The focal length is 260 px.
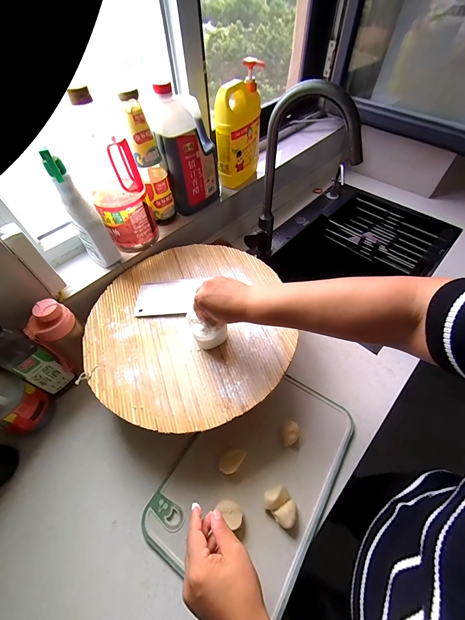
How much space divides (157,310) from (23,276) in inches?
9.87

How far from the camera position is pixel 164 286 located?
2.004 feet

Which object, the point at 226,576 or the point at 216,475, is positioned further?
the point at 216,475

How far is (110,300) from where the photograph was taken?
0.593 meters

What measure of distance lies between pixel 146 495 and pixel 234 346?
1.037ft

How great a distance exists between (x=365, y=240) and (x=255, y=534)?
91.3 cm

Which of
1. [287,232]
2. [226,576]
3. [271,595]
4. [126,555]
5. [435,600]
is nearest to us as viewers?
[435,600]

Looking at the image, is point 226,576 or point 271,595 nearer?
point 226,576

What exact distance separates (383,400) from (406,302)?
38.4 cm

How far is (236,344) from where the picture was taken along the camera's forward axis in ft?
1.693

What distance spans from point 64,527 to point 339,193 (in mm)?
1283

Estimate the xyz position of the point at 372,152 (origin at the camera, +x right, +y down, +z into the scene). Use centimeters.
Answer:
(57.7, -64.7, 108.9)

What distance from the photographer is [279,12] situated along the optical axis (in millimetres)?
1172

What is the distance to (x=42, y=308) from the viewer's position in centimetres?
47.6

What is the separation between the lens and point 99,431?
560 millimetres

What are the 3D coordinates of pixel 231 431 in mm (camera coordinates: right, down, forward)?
(-1, 243, 530)

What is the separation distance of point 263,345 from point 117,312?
0.321 metres

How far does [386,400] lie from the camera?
57.7 centimetres

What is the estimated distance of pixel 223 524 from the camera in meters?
0.340

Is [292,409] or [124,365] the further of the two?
[292,409]

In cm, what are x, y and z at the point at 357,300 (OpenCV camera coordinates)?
(14.9, -1.2, 31.5)

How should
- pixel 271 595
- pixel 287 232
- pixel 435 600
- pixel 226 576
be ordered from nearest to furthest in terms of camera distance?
pixel 435 600, pixel 226 576, pixel 271 595, pixel 287 232

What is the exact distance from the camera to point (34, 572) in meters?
0.441
